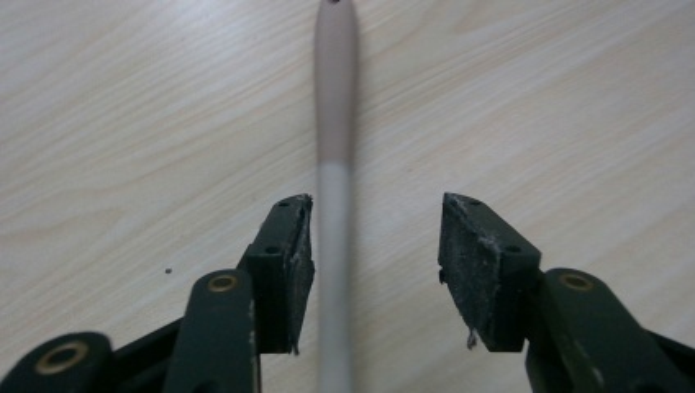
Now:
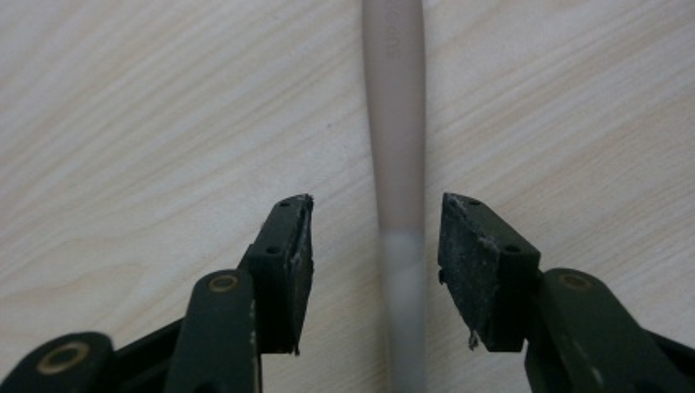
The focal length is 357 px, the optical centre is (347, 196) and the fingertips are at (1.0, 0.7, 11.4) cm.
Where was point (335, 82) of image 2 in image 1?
[293, 79]
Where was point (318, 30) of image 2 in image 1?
[285, 45]
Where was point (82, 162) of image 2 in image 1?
[87, 133]
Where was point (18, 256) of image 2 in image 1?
[13, 205]
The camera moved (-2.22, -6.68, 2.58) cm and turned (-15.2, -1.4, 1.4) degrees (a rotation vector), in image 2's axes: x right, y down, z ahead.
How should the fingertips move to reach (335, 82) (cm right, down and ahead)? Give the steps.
Same point in image 1: (293, 79)
Lens distortion: small
With the camera's turn undone = (293, 79) rotated by (15.2, 1.4, -1.4) degrees = (291, -37)
Shift in y = -37 - 82 = -119 px
Pixels from centre = -37 - 196 = -233 px
Depth = (focal length * move down - pixels from centre * move ahead) / shift = (357 * (-6.68) - (-233) * 2.58) / (-119) = (-2384.76 - (-601.14)) / (-119) = -1783.62 / (-119) = 15.0 cm
Right of the camera = (x - centre x) * depth / focal length = (335 - 347) * 15.0 / 357 = -0.5 cm
Down from the camera = (y - centre y) * depth / focal length = (82 - 196) * 15.0 / 357 = -4.8 cm
From the fingertips = (right, down, depth) - fingertips = (-0.5, -4.8, 15.0) - (1.0, 0.7, 11.4) = (-1.5, -5.5, 3.6) cm
Between the fingers? no
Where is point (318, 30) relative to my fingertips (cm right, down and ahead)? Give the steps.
Same point in image 1: (285, 45)
Lens distortion: small
With the camera's turn undone = (285, 45) rotated by (15.2, 1.4, -1.4) degrees = (279, -81)
Shift in y = -81 - 30 = -111 px
Pixels from centre = -81 - 196 = -277 px
Depth = (focal length * move down - pixels from centre * move ahead) / shift = (357 * (-6.68) - (-277) * 2.58) / (-111) = (-2384.76 - (-714.66)) / (-111) = -1670.1 / (-111) = 15.0 cm
Right of the camera = (x - centre x) * depth / focal length = (318 - 347) * 15.0 / 357 = -1.2 cm
Down from the camera = (y - centre y) * depth / focal length = (30 - 196) * 15.0 / 357 = -7.0 cm
From the fingertips = (right, down, depth) - fingertips = (-1.2, -7.0, 15.0) - (1.0, 0.7, 11.4) = (-2.2, -7.7, 3.6) cm
Between the fingers? no
